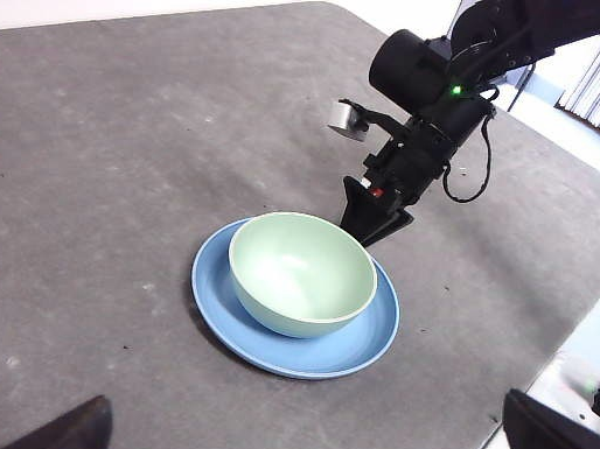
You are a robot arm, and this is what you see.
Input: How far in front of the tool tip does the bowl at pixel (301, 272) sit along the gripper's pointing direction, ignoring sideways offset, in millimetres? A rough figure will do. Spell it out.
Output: four hundred four millimetres
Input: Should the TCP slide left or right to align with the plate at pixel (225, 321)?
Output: left
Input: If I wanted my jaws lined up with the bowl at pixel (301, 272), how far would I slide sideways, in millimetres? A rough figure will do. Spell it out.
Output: left by ten millimetres
